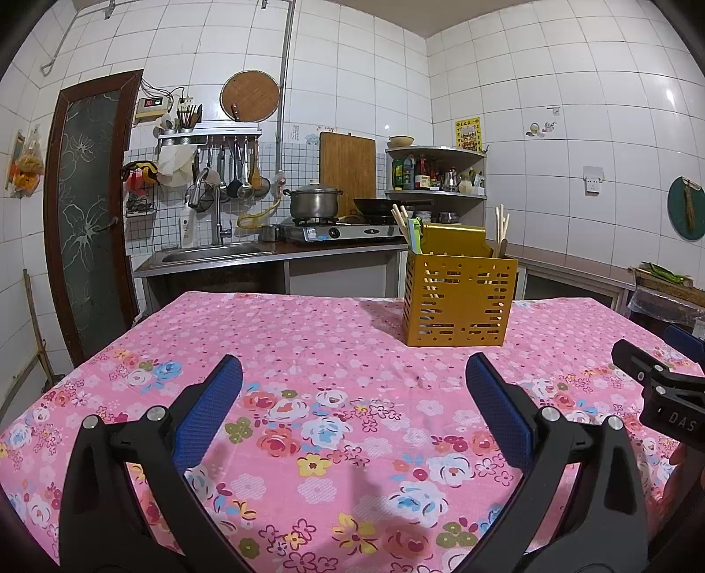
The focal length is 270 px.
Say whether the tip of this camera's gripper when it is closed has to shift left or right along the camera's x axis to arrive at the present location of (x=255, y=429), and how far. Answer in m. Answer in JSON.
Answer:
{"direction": "left", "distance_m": 0.084}

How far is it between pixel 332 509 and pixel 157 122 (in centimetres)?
170.9

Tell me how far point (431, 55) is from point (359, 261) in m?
2.20

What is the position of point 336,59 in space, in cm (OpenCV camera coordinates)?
(-11.2, -160.1, 148.6)

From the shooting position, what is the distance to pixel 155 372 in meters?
0.25

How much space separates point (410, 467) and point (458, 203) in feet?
6.96

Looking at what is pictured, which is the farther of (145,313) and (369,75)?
(369,75)

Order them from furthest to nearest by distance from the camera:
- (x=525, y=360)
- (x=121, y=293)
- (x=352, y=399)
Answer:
(x=121, y=293) → (x=525, y=360) → (x=352, y=399)

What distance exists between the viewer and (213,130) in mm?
1172

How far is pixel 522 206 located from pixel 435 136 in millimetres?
1003

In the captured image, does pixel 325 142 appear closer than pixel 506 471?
No

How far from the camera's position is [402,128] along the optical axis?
1.91 meters

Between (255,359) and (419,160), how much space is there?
6.078 feet

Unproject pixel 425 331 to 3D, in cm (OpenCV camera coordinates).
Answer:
(10.1, 7.0, 36.3)

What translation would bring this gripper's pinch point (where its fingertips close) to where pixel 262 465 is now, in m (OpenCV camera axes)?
(-0.069, 0.107, 0.035)

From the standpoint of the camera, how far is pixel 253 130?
129.8 centimetres

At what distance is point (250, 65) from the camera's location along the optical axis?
1.21 metres

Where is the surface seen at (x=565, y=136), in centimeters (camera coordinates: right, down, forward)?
(134.3, -90.9, 113.2)

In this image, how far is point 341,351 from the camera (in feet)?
1.13

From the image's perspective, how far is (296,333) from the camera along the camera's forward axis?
15.41 inches

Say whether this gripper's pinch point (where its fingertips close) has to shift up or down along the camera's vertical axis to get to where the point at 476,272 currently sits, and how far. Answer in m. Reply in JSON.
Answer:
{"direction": "up", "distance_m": 0.046}

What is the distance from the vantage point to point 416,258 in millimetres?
337

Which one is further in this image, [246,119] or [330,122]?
[330,122]

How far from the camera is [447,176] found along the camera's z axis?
1.73m

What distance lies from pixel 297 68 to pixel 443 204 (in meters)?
1.50

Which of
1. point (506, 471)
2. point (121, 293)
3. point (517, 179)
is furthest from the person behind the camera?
point (517, 179)

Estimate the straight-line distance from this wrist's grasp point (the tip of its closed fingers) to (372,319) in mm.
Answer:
323
